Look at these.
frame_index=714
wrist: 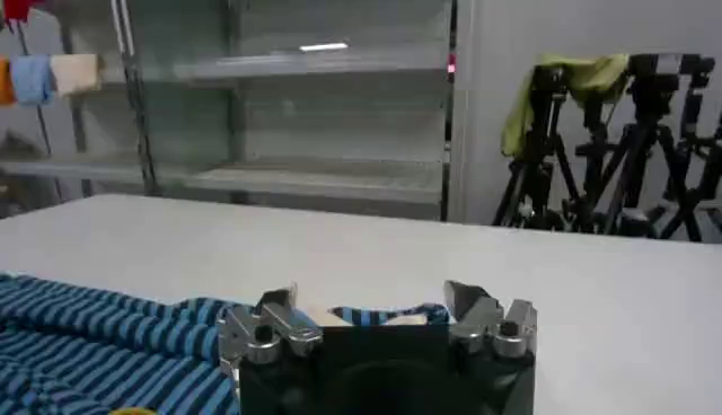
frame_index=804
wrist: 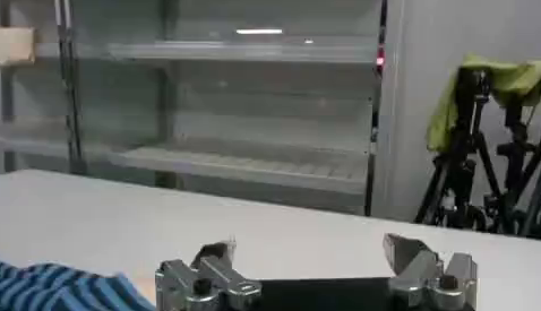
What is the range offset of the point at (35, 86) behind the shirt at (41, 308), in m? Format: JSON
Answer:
{"answer_m": 1.60}
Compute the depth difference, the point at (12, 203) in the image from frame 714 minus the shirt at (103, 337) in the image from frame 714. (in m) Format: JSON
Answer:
{"answer_m": 1.93}
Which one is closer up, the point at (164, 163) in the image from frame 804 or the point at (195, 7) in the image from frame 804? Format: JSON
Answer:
{"answer": "point at (164, 163) in the image from frame 804"}
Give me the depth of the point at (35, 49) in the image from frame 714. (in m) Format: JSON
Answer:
{"answer_m": 1.82}
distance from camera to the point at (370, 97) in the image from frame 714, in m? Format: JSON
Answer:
{"answer_m": 1.39}
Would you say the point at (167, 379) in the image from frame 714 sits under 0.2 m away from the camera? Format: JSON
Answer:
{"answer": false}
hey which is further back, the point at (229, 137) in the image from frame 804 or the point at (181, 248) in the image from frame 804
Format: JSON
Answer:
{"answer": "point at (229, 137) in the image from frame 804"}
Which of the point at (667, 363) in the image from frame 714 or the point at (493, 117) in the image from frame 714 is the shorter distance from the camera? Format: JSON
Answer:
{"answer": "point at (667, 363) in the image from frame 714"}
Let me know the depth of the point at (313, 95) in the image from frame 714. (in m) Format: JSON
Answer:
{"answer_m": 1.46}
